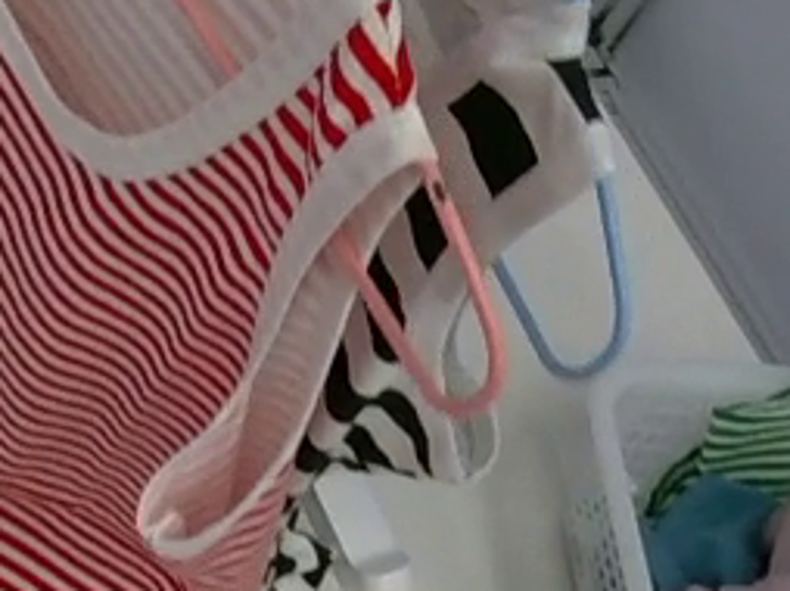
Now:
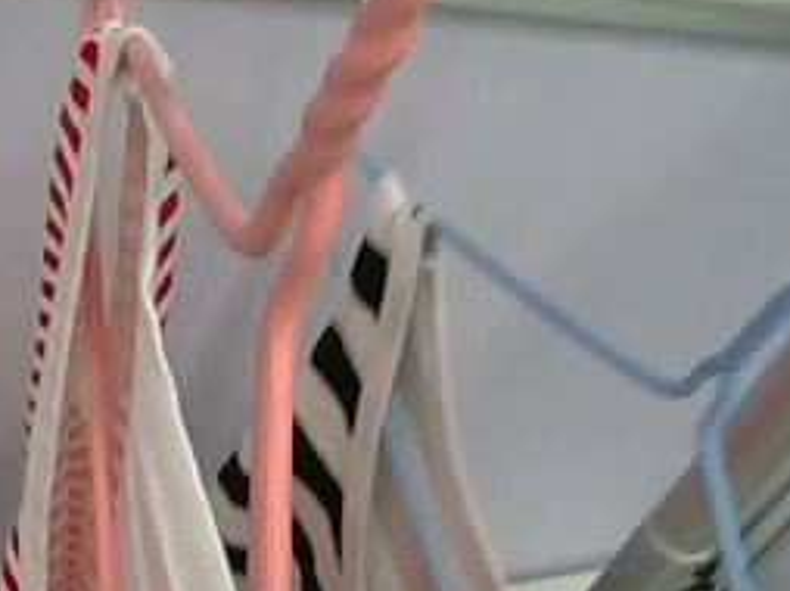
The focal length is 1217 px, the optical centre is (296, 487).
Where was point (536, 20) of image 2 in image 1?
out of view
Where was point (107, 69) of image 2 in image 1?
out of view
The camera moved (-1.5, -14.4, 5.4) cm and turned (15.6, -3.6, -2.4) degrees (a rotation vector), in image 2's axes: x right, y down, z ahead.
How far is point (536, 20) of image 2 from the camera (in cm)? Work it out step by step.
Match in image 1: out of view, so can't triangulate
Depth by eye ≈ 18.4 cm
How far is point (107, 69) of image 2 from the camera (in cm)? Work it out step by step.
Match in image 1: out of view, so can't triangulate
Depth by eye ≈ 24.6 cm
